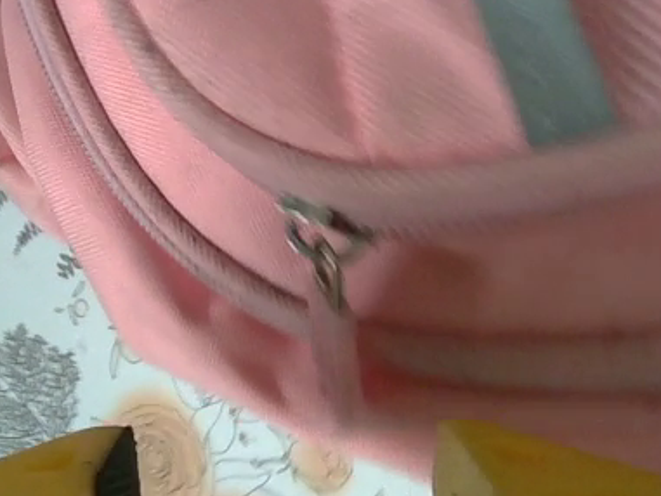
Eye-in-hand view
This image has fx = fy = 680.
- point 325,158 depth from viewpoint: 83 mm
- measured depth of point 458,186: 78 mm
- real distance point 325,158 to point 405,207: 11 mm
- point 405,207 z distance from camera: 81 mm
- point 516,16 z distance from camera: 77 mm
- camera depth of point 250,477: 210 mm
